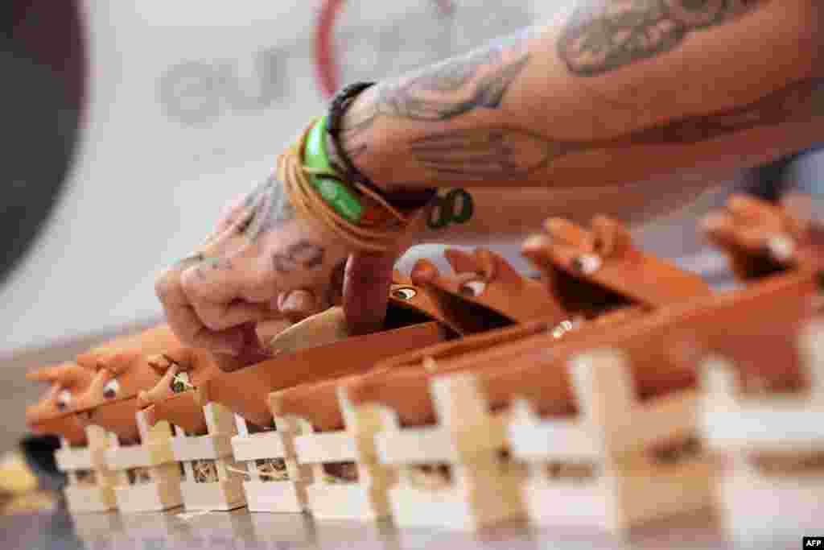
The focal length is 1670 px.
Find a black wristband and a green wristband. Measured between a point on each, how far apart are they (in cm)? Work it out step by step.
Black wristband: pixel (349, 165), depth ≈ 68.5 cm
Green wristband: pixel (329, 175), depth ≈ 68.8 cm
Difference in the image plane ≈ 1.0 cm
Depth difference = 68.8 - 68.5 = 0.3 cm
Distance = √(difference in the image plane² + depth difference²) = √(1.0² + 0.3²) = 1.0 cm
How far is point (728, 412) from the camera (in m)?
0.462
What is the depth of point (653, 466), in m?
0.491
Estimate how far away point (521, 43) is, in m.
0.659
